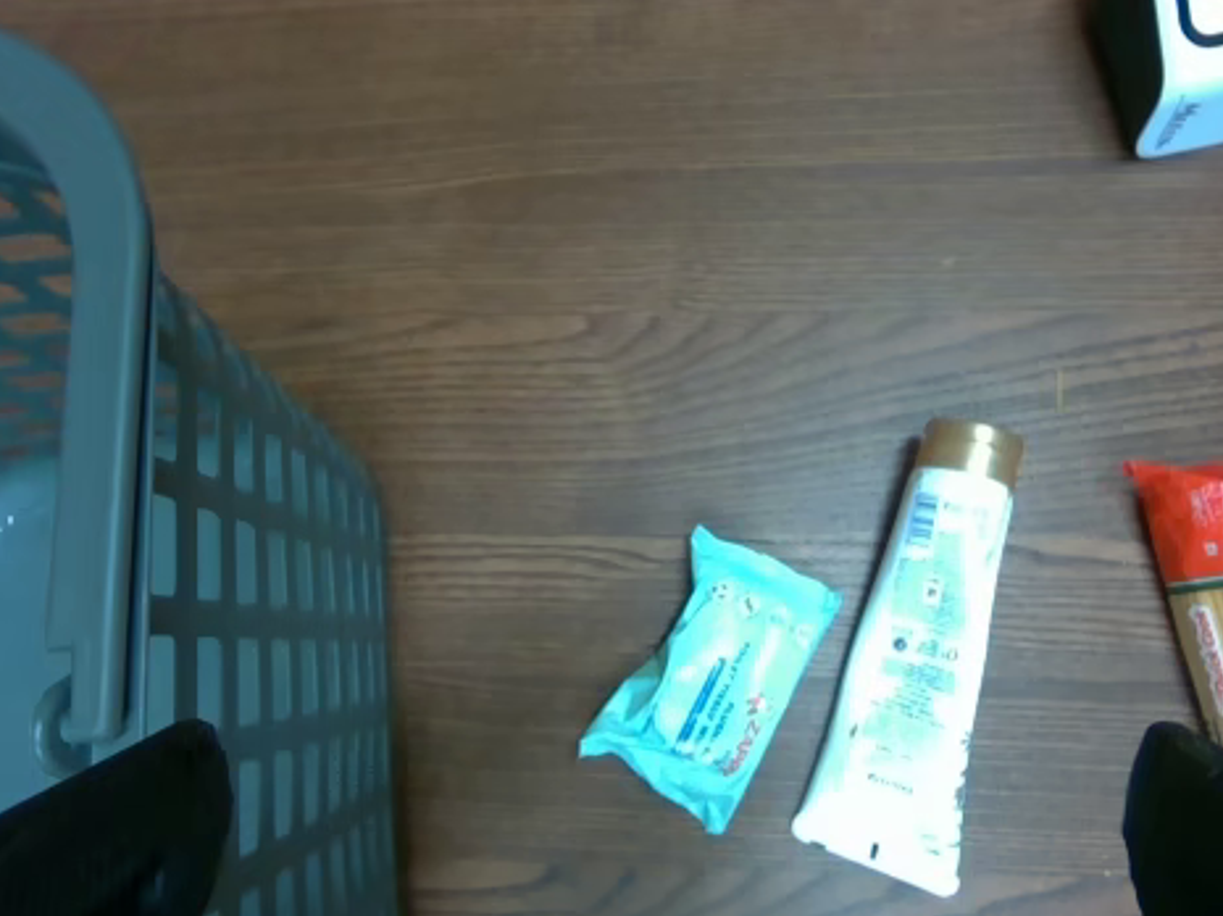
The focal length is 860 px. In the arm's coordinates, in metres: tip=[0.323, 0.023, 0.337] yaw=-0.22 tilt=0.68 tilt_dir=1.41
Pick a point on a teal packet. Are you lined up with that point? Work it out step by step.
Teal packet: at (687, 719)
Where the gripper would land, going straight down: (690, 690)
Error right in the image ≈ -0.001 m
Error up in the image ≈ -0.014 m
Image right, in the arm's axes = (cos(yaw), sin(yaw)) = (cos(-0.22), sin(-0.22)) = (0.976, -0.218)
Image up, in the arm's axes = (-sin(yaw), cos(yaw)) = (0.218, 0.976)
Move = error right × image right + error up × image up = -0.001 × (0.976, -0.218) + (-0.014) × (0.218, 0.976) = (-0.004, -0.013) m
Goal = tip + move = (0.323, 0.023) + (-0.004, -0.013) = (0.319, 0.010) m
Distance to move = √((-0.004)² + (-0.013)²) = 0.014 m
Lined up (within 0.02 m)? 0.014 < 0.02, so yes
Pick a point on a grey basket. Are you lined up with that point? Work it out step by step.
Grey basket: at (101, 533)
Where the gripper would land, going straight down: (690, 690)
Error right in the image ≈ -0.116 m
Error up in the image ≈ 0.037 m
Image right, in the arm's axes = (cos(yaw), sin(yaw)) = (cos(-0.22), sin(-0.22)) = (0.976, -0.218)
Image up, in the arm's axes = (-sin(yaw), cos(yaw)) = (0.218, 0.976)
Move = error right × image right + error up × image up = -0.116 × (0.976, -0.218) + 0.037 × (0.218, 0.976) = (-0.105, 0.061) m
Goal = tip + move = (0.323, 0.023) + (-0.105, 0.061) = (0.218, 0.084) m
Distance to move = √((-0.105)² + 0.061²) = 0.121 m
Lined up (within 0.02 m)? 0.121 ≥ 0.02, so no
